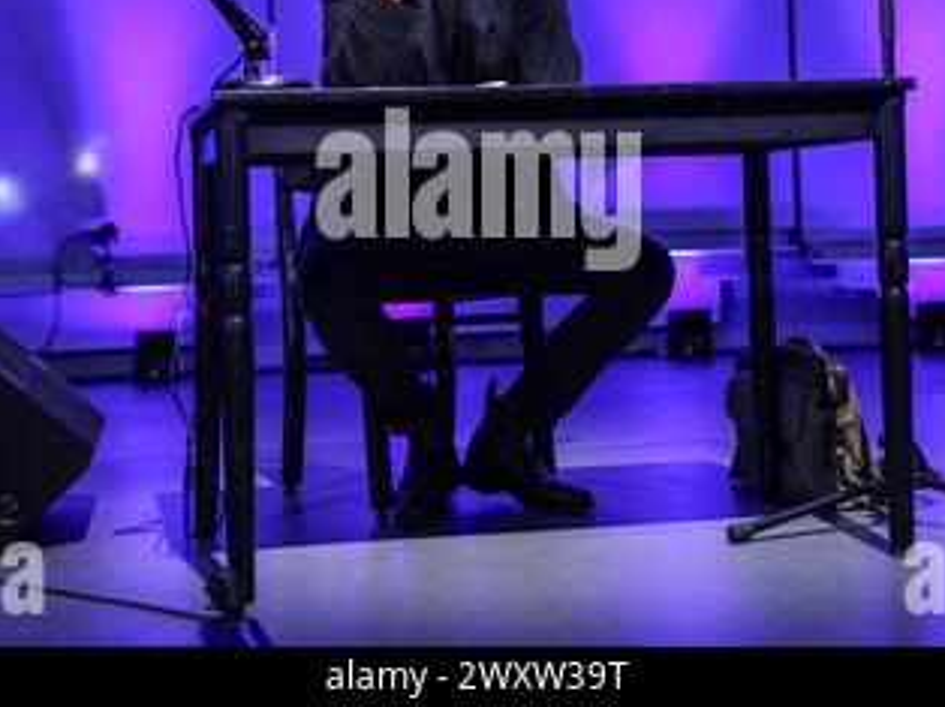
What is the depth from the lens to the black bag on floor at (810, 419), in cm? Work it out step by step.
Edges: (800, 335), (800, 502)
True span parallel to the image plane ≈ 30.9 cm
Span in the image = 502 - 335 = 167 px
Focal length ≈ 1370 px
Depth = focal length · true span / span in the image = 1370 · 30.9 / 167 = 253.5 cm
